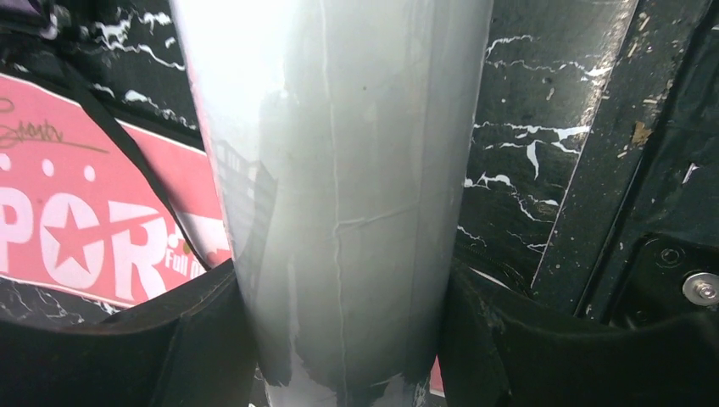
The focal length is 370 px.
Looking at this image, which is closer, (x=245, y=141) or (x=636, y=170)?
(x=245, y=141)

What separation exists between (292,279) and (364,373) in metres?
0.03

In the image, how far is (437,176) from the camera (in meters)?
0.07

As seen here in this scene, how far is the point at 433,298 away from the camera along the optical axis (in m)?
0.09

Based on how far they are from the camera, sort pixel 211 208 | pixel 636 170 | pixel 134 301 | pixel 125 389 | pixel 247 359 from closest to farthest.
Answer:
1. pixel 125 389
2. pixel 247 359
3. pixel 636 170
4. pixel 211 208
5. pixel 134 301

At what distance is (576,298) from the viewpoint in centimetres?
24.4

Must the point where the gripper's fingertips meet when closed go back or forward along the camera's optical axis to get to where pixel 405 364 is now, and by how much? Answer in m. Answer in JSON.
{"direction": "back", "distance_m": 0.052}

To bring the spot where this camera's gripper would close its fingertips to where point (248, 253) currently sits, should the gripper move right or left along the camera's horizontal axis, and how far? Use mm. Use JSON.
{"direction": "left", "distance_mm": 21}

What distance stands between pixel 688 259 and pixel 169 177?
0.38m

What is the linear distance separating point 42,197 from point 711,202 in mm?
571

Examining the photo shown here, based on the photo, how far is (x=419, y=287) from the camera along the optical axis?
0.280 ft

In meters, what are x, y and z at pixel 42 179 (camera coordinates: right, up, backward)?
(-0.331, 0.030, -0.388)

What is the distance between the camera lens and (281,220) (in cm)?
7.2

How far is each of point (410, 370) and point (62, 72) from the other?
1.414 ft

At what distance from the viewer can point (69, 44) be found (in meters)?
0.35

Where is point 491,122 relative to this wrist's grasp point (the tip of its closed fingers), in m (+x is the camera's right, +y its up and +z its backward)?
(0.091, 0.072, -0.085)

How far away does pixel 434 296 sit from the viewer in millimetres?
94

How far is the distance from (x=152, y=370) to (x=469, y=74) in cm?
7.8

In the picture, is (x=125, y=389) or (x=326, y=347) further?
(x=326, y=347)

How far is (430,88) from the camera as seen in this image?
0.06 metres

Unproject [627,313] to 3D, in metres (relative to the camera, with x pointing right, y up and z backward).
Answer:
(0.172, -0.066, -0.227)

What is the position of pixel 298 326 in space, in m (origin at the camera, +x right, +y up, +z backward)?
(-0.013, -0.028, -0.085)

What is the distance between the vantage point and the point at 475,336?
8.9 centimetres

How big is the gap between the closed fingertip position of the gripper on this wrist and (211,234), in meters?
0.20

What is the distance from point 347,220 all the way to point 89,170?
39.1 centimetres

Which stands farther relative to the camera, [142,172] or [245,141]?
[142,172]

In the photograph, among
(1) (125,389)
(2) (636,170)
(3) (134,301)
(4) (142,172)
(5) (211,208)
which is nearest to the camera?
(1) (125,389)
